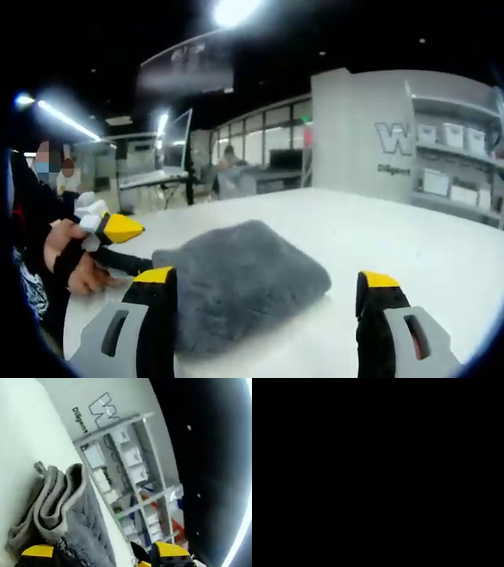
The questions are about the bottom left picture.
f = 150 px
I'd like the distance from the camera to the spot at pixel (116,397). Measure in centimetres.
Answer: 252.3
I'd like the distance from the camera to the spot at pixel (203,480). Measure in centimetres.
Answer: 285.0
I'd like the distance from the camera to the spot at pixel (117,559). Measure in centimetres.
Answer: 50.1
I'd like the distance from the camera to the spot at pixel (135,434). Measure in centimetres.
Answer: 287.2
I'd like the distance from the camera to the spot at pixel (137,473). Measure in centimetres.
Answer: 246.8
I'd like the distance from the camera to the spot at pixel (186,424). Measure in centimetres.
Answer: 255.3
